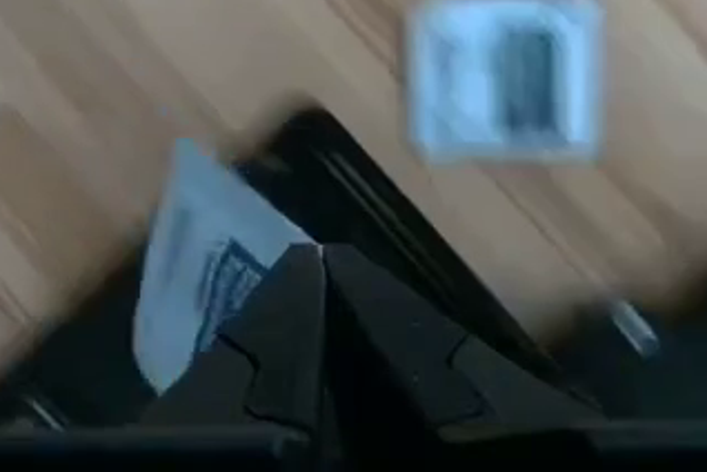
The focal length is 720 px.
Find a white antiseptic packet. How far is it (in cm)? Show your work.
Location: (505, 45)
Endpoints: (410, 74), (601, 74)
Size in pixels = 601 - 410 = 191 px
Physical size ≈ 5.8 cm
Distance from the camera = focal length · physical size / size in pixels = 720 · 5.8 / 191 = 21.9 cm
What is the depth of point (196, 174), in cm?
23.0
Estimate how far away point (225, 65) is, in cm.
22.7
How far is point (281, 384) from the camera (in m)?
0.07
